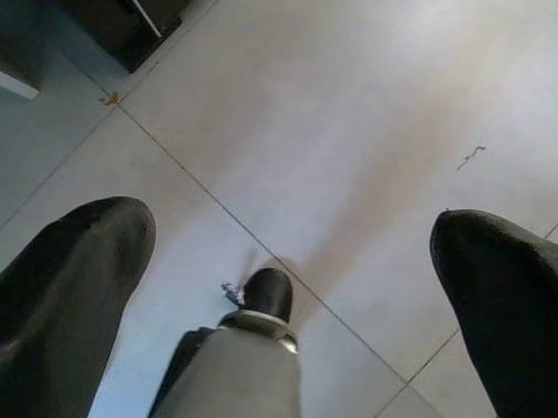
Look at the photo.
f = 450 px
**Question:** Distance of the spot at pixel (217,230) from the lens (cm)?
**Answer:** Roughly 64.0 centimeters.

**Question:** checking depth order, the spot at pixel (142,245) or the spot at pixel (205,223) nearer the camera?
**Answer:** The nearer one is the spot at pixel (142,245).

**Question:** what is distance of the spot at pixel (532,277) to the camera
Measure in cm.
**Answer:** It's about 7.3 centimeters away.

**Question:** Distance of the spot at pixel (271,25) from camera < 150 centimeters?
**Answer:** Yep.

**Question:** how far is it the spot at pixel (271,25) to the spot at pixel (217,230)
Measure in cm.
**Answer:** approx 30.8 centimeters

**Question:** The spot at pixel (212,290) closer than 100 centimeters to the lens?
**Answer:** Yep.

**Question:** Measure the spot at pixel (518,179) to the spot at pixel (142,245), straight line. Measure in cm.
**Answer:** 63.5 centimeters or so.

